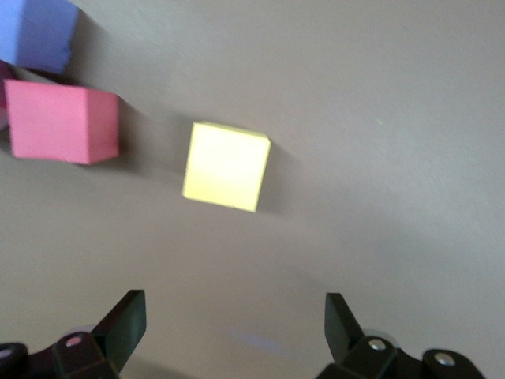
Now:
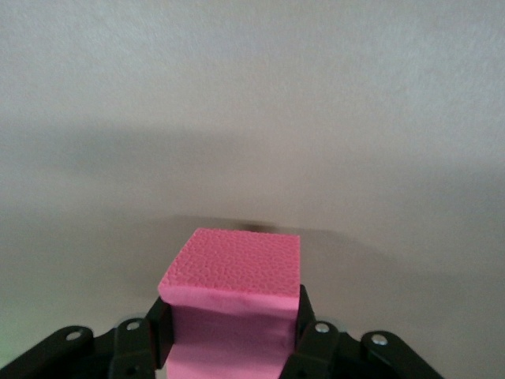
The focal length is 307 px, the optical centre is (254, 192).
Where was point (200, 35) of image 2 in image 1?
[260, 291]
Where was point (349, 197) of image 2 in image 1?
out of view
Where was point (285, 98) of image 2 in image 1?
[289, 331]
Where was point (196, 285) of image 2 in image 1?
out of view
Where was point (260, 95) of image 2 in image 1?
[278, 326]
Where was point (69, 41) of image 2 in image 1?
[187, 266]
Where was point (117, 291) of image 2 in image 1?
out of view
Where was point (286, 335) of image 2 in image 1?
out of view
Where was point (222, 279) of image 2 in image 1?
out of view
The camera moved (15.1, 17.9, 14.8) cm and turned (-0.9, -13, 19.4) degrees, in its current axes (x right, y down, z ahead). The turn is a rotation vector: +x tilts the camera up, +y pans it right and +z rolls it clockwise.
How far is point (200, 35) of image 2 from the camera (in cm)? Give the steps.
In image 1: (260, 291)
Lens distortion: small
With the camera's turn undone = (260, 291) rotated by (0.9, 13, -19.4) degrees = (363, 270)
Disparity in y = 270 − 35 = 235 px
Pixels from centre = 270 − 192 = 78 px
Depth = (focal length × move down − pixels from centre × move ahead) ÷ disparity = (307 × 17.9 − 78 × 14.8) ÷ 235 = (5495.3 − 1154.4) ÷ 235 = 4340.9 ÷ 235 = 18.5 cm
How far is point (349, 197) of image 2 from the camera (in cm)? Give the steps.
In image 1: out of view, so can't triangulate
Depth by eye ≈ 20.1 cm
